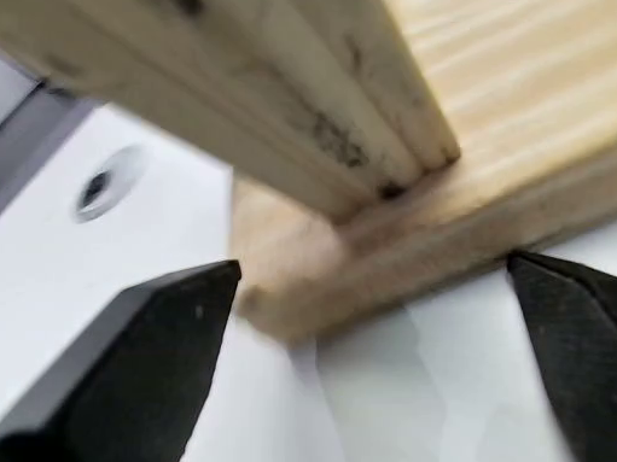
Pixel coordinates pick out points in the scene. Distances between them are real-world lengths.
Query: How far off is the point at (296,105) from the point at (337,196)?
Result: 27 mm
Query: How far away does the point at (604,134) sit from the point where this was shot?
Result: 77 mm
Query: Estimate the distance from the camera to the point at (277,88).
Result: 69 mm
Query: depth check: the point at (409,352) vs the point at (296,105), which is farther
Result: the point at (409,352)
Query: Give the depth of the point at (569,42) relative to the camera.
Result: 87 mm
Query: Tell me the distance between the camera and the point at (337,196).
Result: 92 mm
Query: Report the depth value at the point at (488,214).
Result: 86 mm
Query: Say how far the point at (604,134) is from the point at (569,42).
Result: 27 mm
